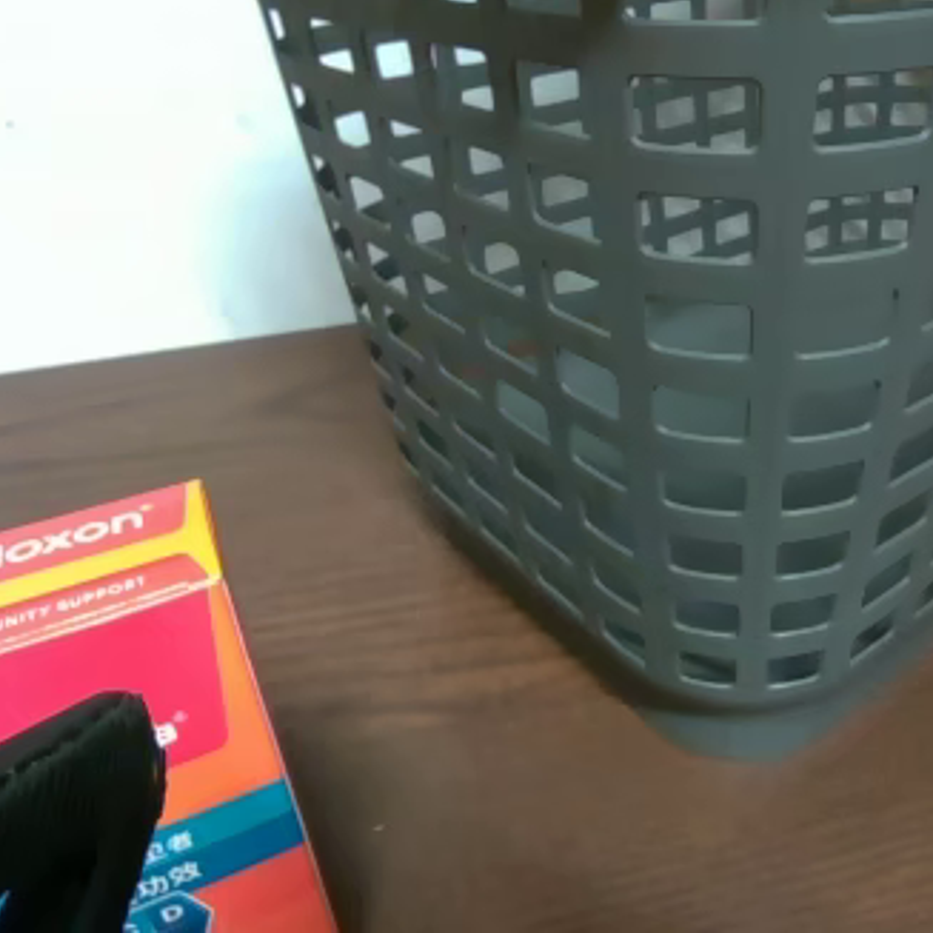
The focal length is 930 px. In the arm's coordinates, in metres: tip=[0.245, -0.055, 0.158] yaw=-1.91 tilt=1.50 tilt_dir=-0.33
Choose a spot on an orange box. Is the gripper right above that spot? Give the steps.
Orange box: pixel (4, 663)
Going straight down, the gripper lands: below the image
Gap right in the image ≈ -0.103 m
Gap up in the image ≈ 0.049 m
Image right, in the arm's axes = (cos(yaw), sin(yaw)) = (cos(-1.91), sin(-1.91)) = (-0.333, -0.943)
Image up, in the arm's axes = (-sin(yaw), cos(yaw)) = (0.943, -0.333)
Move = gap right · image right + gap up · image up = -0.103 · (-0.333, -0.943) + 0.049 · (0.943, -0.333) = (0.081, 0.081) m
Goal = tip + move = (0.245, -0.055) + (0.081, 0.081) = (0.326, 0.026) m
Distance to move = √(0.081² + 0.081²) = 0.115 m
Lined up (within 0.02 m)? 0.115 ≥ 0.02, so no
